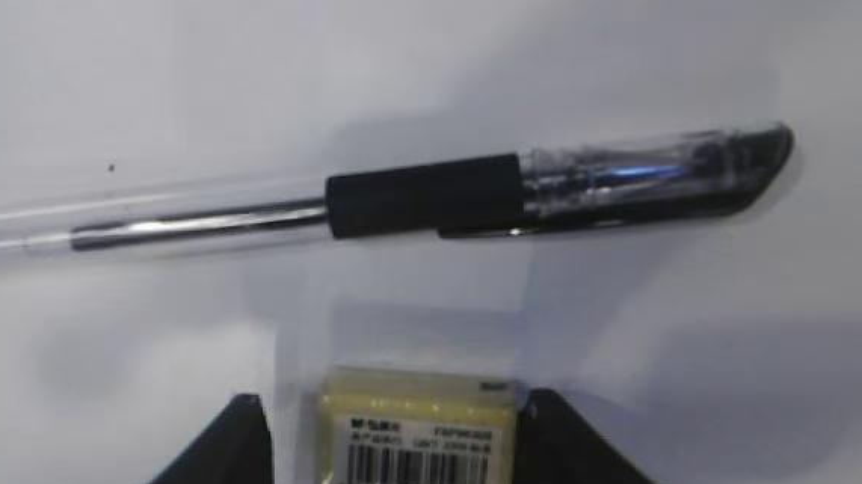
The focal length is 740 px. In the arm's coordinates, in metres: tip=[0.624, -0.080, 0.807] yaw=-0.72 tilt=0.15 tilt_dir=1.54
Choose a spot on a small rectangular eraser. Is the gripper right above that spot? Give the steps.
Small rectangular eraser: pixel (415, 445)
Where the gripper would land: (389, 413)
Offset right in the picture ≈ 0.005 m
Offset up in the picture ≈ -0.002 m
Picture right, in the arm's axes = (cos(yaw), sin(yaw)) = (cos(-0.72), sin(-0.72)) = (0.752, -0.659)
Picture up, in the arm's axes = (-sin(yaw), cos(yaw)) = (0.659, 0.752)
Move = offset right × picture right + offset up × picture up = 0.005 × (0.752, -0.659) + (-0.002) × (0.659, 0.752) = (0.002, -0.005) m
Goal = tip + move = (0.624, -0.080) + (0.002, -0.005) = (0.626, -0.085) m
Length of the move = √(0.002² + (-0.005)²) = 0.005 m
Lined up (within 0.02 m)? 0.005 < 0.02, so yes
